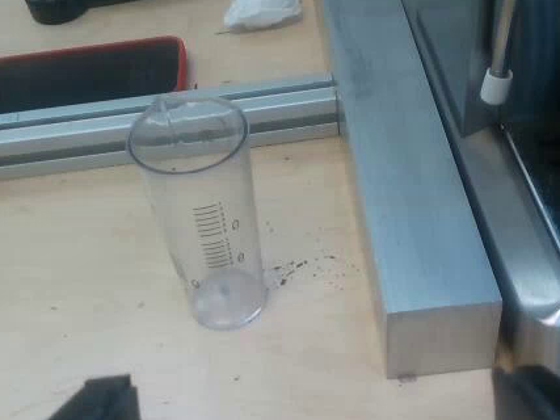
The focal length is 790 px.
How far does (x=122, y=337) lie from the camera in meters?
0.405

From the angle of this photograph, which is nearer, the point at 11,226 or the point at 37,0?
the point at 11,226

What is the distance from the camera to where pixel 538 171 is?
0.381 m

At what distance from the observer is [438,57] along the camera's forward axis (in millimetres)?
457

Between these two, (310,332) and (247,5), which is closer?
(310,332)

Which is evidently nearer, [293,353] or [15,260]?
[293,353]

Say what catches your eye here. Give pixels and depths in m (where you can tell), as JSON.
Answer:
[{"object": "red-edged black mat", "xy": [80, 78], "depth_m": 0.547}, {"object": "aluminium bar", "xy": [401, 162], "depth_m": 0.405}, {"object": "clear measuring glass", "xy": [200, 222]}]

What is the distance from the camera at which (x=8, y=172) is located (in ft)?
1.640

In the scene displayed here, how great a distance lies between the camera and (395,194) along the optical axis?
388mm

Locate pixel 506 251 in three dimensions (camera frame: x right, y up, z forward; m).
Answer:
(0.101, -0.018, 0.354)

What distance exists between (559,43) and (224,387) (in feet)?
0.748

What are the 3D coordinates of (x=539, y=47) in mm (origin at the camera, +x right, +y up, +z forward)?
(123, 77, 381)

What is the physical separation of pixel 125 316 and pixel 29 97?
0.196 m

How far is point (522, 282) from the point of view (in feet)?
1.116

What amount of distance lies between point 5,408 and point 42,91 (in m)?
0.238

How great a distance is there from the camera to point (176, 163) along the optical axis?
36.8 cm

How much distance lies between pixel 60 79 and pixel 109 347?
223 millimetres

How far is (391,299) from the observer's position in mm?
344
